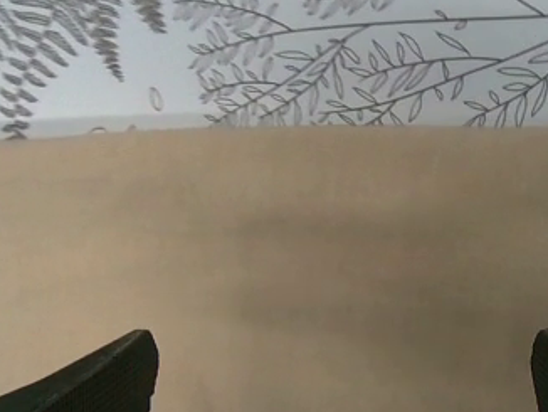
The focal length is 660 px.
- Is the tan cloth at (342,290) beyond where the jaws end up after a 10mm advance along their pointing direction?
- yes
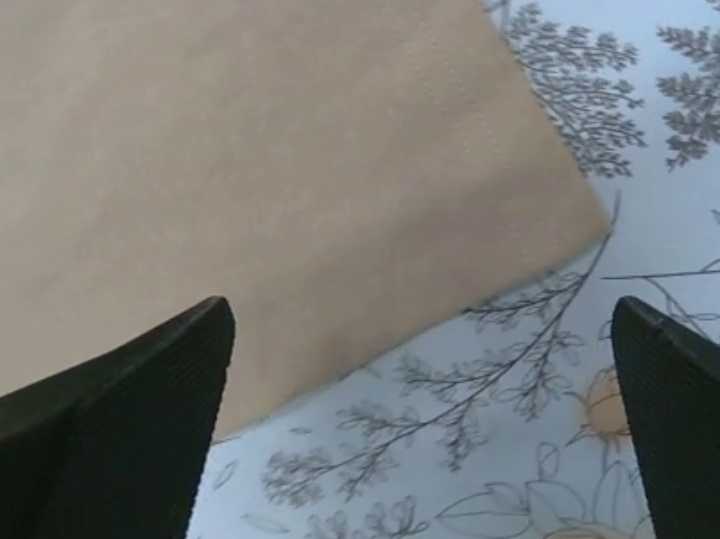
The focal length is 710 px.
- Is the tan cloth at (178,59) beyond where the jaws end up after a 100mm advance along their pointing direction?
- no
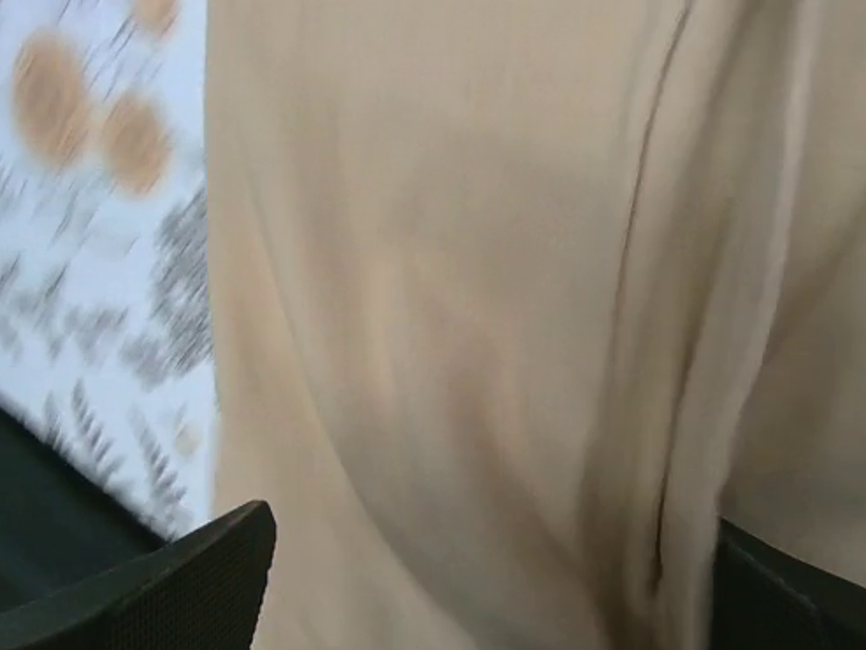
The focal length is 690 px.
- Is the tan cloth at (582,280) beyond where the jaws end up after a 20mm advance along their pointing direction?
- yes
